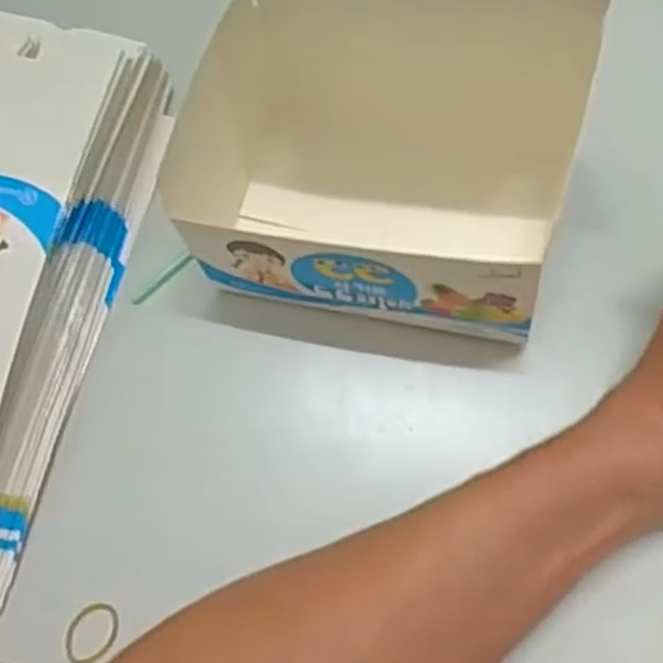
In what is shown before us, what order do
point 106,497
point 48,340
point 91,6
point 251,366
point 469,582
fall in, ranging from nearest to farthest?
point 469,582
point 48,340
point 106,497
point 251,366
point 91,6

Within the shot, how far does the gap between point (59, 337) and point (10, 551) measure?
0.087 m

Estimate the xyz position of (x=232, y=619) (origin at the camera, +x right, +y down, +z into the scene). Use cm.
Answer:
(-3.2, 9.3, 28.7)

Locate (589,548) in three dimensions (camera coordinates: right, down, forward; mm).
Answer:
(89, 75, 298)

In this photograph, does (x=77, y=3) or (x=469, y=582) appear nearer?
(x=469, y=582)

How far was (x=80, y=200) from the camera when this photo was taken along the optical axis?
1.183ft

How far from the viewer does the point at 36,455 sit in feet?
1.189

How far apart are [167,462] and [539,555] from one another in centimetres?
21.0

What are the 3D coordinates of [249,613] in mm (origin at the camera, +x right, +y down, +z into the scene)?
(-26, 91, 287)

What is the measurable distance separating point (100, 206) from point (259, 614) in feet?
0.625

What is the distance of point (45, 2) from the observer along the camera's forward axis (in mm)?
508

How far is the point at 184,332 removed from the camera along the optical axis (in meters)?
0.434

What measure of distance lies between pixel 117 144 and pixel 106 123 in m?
0.014

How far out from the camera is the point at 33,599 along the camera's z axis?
0.369 metres

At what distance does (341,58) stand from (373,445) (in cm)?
26.2

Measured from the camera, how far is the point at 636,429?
11.59 inches

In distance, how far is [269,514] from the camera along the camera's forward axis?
1.634 feet

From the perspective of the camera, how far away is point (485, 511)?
0.296 metres

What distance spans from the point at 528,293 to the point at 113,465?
209mm

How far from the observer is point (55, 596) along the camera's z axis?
0.382 metres

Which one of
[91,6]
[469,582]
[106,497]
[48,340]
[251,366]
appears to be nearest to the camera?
[469,582]

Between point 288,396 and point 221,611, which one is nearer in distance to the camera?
point 221,611
